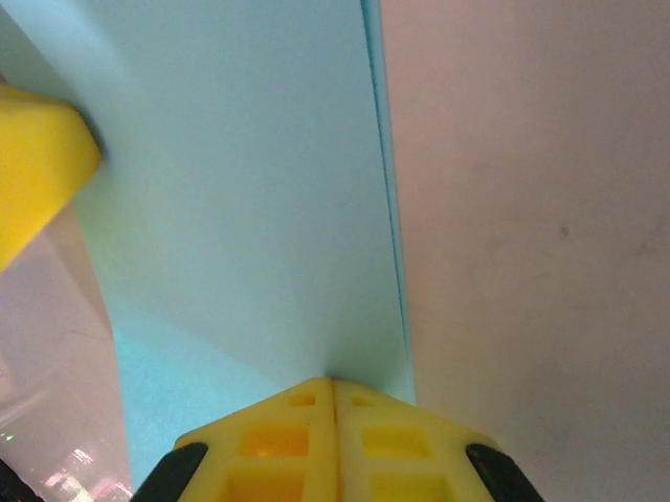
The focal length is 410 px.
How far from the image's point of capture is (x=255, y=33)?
64 mm

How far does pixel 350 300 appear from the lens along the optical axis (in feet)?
0.254

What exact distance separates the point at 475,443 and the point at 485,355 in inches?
0.54

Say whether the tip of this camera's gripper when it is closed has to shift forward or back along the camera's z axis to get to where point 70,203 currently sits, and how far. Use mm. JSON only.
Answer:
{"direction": "forward", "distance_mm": 20}

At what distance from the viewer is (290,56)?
6.3cm

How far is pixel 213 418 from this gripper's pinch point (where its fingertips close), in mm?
52

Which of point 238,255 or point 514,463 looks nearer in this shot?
point 514,463

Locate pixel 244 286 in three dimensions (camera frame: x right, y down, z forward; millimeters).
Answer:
(-20, 8, 91)

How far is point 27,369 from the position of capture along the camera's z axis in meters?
0.198

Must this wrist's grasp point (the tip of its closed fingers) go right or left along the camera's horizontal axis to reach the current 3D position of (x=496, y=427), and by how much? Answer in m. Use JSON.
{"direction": "right", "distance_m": 0.028}

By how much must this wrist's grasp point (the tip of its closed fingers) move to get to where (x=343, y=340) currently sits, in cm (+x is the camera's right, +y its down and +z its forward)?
(0.1, -1.6, -1.1)

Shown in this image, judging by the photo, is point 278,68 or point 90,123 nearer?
point 278,68

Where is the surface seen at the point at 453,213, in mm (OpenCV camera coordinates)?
(18, -5, 60)

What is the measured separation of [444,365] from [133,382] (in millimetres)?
116

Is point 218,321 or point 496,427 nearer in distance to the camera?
point 496,427

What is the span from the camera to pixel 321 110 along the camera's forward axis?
0.064 m

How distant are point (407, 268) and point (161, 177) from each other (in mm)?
58

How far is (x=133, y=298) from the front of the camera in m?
0.118

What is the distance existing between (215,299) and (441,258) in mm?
58

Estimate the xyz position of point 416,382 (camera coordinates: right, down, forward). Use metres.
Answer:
(0.016, 0.025, 0.078)

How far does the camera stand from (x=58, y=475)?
0.259m

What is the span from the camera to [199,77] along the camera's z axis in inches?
2.88

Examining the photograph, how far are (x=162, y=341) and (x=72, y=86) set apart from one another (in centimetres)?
7.0

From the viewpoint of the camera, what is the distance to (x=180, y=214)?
0.092m

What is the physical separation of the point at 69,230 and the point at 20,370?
0.135 metres

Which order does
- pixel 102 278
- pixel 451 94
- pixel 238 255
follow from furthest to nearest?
pixel 102 278
pixel 238 255
pixel 451 94

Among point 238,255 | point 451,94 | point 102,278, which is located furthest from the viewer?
point 102,278
